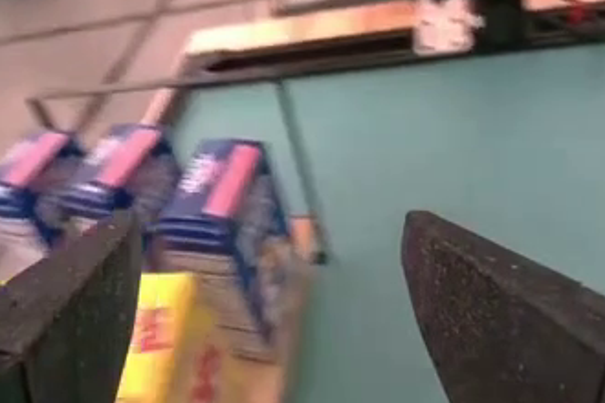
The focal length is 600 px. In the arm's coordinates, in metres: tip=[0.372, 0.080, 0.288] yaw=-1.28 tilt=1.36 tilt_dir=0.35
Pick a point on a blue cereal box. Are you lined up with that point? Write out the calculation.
Blue cereal box: at (224, 233)
Going straight down, the gripper lands: below the picture
Offset right in the picture ≈ -0.042 m
Offset up in the picture ≈ 0.145 m
Picture right, in the arm's axes = (cos(yaw), sin(yaw)) = (cos(-1.28), sin(-1.28)) = (0.287, -0.958)
Picture up, in the arm's axes = (-sin(yaw), cos(yaw)) = (0.958, 0.287)
Move = offset right * picture right + offset up * picture up = -0.042 * (0.287, -0.958) + 0.145 * (0.958, 0.287) = (0.127, 0.082) m
Target = tip + move = (0.372, 0.080) + (0.127, 0.082) = (0.499, 0.162) m
Length of the move = sqrt(0.127^2 + 0.082^2) = 0.151 m
Lined up (within 0.02 m)? 0.151 >= 0.02, so no
